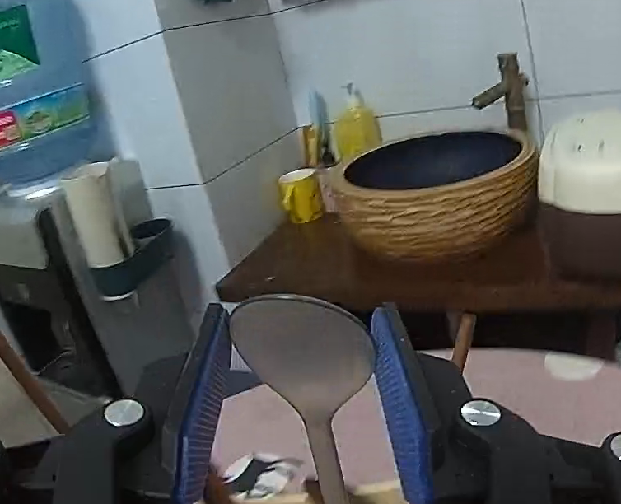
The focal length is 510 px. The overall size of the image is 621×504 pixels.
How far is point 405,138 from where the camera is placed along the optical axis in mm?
1040

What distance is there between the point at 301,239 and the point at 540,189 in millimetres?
539

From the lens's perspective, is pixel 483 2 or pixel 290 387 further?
pixel 483 2

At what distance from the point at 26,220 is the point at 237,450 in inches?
21.51

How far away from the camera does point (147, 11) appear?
82.0 cm

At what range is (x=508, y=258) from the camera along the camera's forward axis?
30.97 inches

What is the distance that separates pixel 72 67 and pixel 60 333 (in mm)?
534

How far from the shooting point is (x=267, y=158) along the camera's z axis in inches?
44.67

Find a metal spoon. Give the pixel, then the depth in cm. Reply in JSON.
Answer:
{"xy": [305, 357], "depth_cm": 13.4}

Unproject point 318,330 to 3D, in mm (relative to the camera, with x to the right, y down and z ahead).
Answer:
(2, 21, 137)

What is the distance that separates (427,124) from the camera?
111.7 cm

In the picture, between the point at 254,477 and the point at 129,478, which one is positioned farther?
the point at 254,477

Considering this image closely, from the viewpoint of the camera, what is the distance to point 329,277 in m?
0.896

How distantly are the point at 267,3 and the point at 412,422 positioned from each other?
4.020 ft

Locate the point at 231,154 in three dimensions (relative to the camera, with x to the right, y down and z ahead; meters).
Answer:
(-0.162, -0.200, 1.022)

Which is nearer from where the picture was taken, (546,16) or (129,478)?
(129,478)

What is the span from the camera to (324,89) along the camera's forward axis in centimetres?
118.1

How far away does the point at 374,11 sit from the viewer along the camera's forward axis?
1.041 meters
